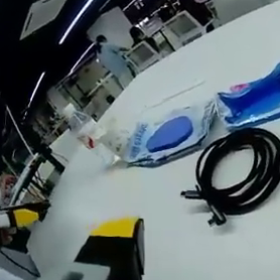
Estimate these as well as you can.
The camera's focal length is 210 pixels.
Query: What's the camera's distance to the wipes pack @ x=170, y=135? Roughly is fine. Reply in plain English.
Result: Seen from the camera, the wipes pack @ x=170, y=135 lies at a depth of 0.4 meters.
Query: Now determine: the spot at x=178, y=244 or the spot at x=140, y=2, which is farther from the camera? Reply in plain English.
Result: Comparing how far the spot at x=178, y=244 and the spot at x=140, y=2 are from the camera, the farther is the spot at x=140, y=2.
Query: Let me know the depth of the spot at x=148, y=91. Roughly is fine. Reply in plain English.
Result: The spot at x=148, y=91 is at a depth of 0.8 meters.
Query: Identify the one closer to the camera: the spot at x=136, y=237 or the spot at x=77, y=18. Reply in plain English.
Result: Of the spot at x=136, y=237 and the spot at x=77, y=18, the camera is closer to the spot at x=136, y=237.
Query: Could you work out the distance between the spot at x=148, y=91 and the wipes pack @ x=170, y=135? Roughly is fine. Reply in plain English.
Result: The spot at x=148, y=91 and the wipes pack @ x=170, y=135 sit about 0.5 meters from each other.
Query: Tell which is farther away: the spot at x=207, y=12 or the spot at x=117, y=59. Reply in plain English.
Result: Depth comparison of the spot at x=207, y=12 and the spot at x=117, y=59: the farther is the spot at x=117, y=59.
